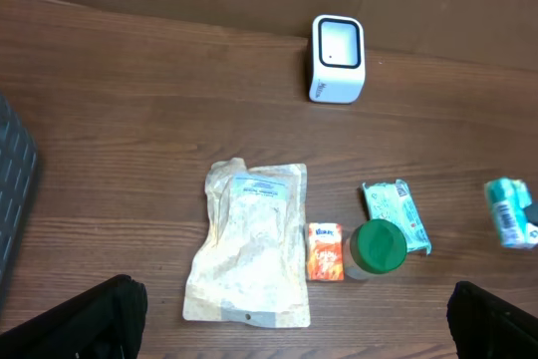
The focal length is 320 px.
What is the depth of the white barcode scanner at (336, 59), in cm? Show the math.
Real span ~ 9.2 cm
Edges: (308, 59), (364, 59)
Span in the image = 364 - 308 = 56 px
Distance = focal length * real span / span in the image = 320 * 9.2 / 56 = 52.6 cm
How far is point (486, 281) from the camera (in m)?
0.498
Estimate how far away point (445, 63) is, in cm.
67.7
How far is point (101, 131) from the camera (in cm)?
47.2
